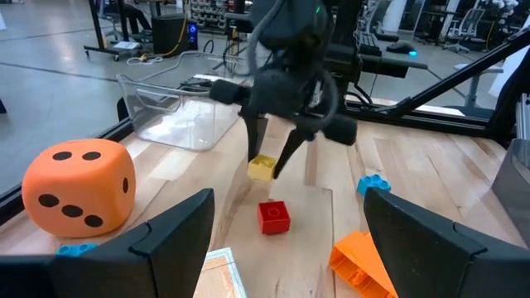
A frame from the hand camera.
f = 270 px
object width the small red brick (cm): 3.6
